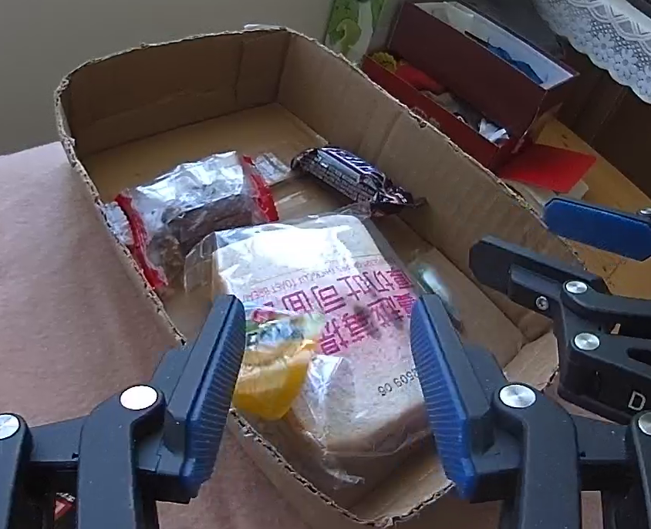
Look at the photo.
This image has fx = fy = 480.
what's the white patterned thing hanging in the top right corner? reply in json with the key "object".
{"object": "lace cloth"}
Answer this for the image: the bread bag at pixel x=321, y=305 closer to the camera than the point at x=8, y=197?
yep
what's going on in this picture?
a gripper with blue-padded jaws is held over an open cardboard container with several packaged food items inside.
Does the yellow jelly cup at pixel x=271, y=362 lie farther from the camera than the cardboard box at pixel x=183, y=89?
nope
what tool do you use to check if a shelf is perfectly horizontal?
a spirit level
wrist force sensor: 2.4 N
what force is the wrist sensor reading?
the wrist sensor is reading 2.4 N.
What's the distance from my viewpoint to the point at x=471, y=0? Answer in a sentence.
Its depth is about 85.6 centimetres.
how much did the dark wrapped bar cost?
the photo can't tell me what it cost.
